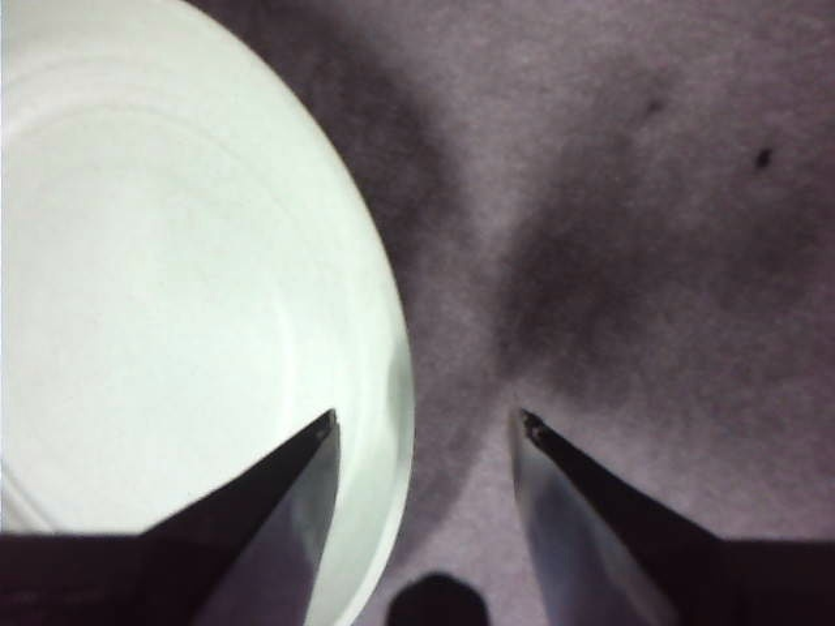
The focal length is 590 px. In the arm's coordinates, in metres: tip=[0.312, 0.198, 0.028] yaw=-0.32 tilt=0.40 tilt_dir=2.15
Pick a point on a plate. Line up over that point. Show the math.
Plate: at (201, 300)
Where the gripper would land: (427, 424)
Offset right in the image ≈ -0.066 m
Offset up in the image ≈ 0.024 m
Image right, in the arm's axes = (cos(yaw), sin(yaw)) = (cos(-0.32), sin(-0.32)) = (0.949, -0.315)
Image up, in the arm's axes = (-sin(yaw), cos(yaw)) = (0.315, 0.949)
Move = offset right · image right + offset up · image up = -0.066 · (0.949, -0.315) + 0.024 · (0.315, 0.949) = (-0.055, 0.044) m
Goal = tip + move = (0.312, 0.198) + (-0.055, 0.044) = (0.257, 0.242) m
Distance to move = √((-0.055)² + 0.044²) = 0.070 m
Lined up already (within 0.02 m)? 0.070 ≥ 0.02, so no
